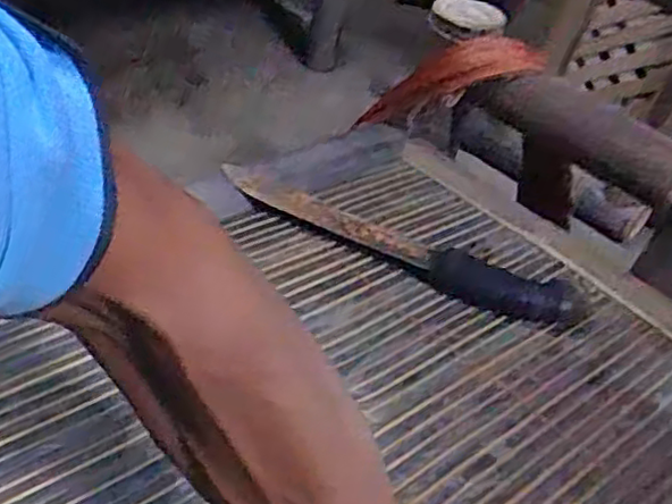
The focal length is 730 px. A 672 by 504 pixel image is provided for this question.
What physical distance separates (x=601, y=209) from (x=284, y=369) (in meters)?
0.650

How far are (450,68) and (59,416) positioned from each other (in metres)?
0.584

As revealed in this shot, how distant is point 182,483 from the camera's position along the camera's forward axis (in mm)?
474

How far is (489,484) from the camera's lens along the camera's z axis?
0.541 m

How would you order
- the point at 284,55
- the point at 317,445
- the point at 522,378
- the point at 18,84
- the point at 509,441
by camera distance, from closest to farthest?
the point at 18,84, the point at 317,445, the point at 509,441, the point at 522,378, the point at 284,55

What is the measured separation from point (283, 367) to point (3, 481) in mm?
315

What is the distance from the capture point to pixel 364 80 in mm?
1648

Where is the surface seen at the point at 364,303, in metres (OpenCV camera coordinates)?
(0.024, 0.048, 0.674)

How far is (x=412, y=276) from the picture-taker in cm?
71.7

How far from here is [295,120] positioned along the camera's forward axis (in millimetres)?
1700

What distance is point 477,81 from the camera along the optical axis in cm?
86.1

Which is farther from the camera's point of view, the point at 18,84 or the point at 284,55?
the point at 284,55

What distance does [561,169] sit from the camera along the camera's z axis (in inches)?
33.64

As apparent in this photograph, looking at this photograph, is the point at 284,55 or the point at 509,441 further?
the point at 284,55

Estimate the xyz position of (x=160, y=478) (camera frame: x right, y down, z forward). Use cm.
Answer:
(-11.8, 15.4, 47.6)

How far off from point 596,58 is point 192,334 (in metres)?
1.346

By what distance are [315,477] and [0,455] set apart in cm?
31.7

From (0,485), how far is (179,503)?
0.124m

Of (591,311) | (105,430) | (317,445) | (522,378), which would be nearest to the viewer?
(317,445)

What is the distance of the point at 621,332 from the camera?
0.725m

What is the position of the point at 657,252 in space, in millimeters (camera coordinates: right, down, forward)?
(316, 3, 796)

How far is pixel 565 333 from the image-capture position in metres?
0.701

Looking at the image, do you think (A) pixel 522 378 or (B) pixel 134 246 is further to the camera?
(A) pixel 522 378
